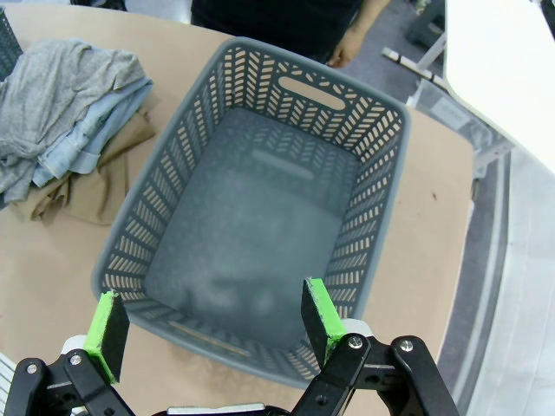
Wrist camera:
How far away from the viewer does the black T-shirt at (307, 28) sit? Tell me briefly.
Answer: In camera coordinates, the black T-shirt at (307, 28) has a depth of 526 mm.
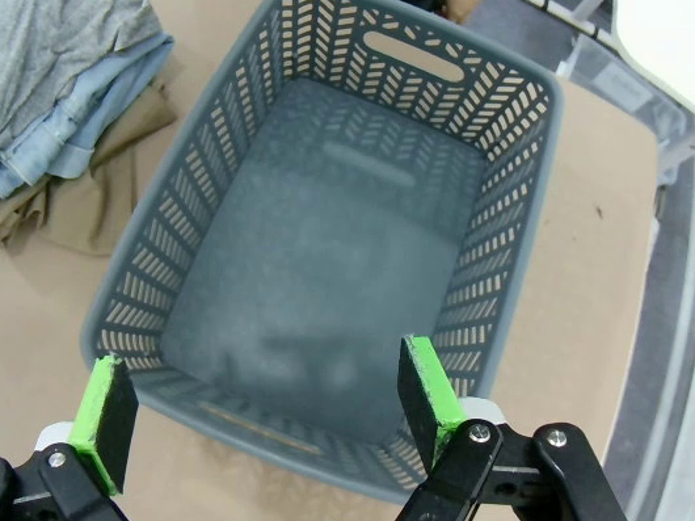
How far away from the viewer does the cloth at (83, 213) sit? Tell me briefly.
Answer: In camera coordinates, the cloth at (83, 213) has a depth of 358 mm.
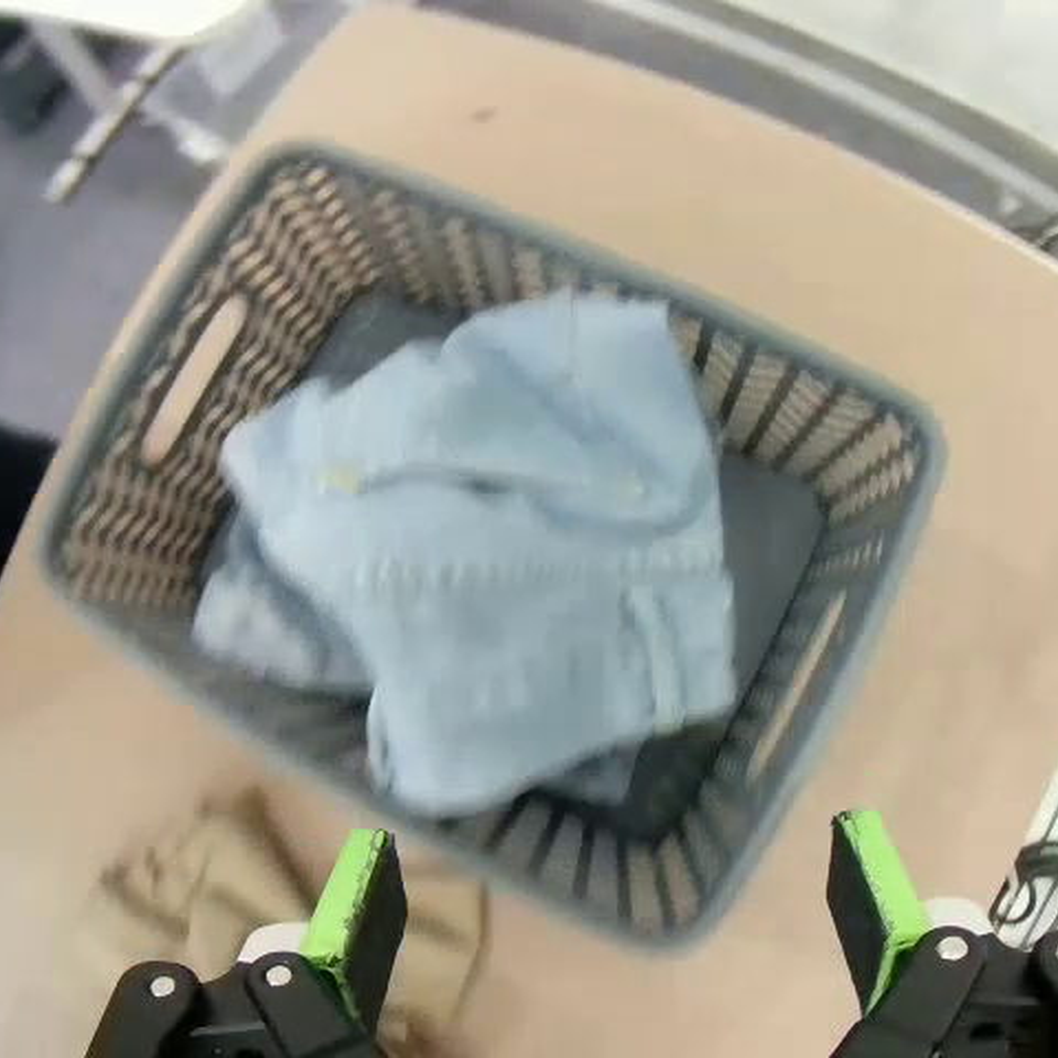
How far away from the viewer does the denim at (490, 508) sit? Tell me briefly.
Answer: In camera coordinates, the denim at (490, 508) has a depth of 280 mm.
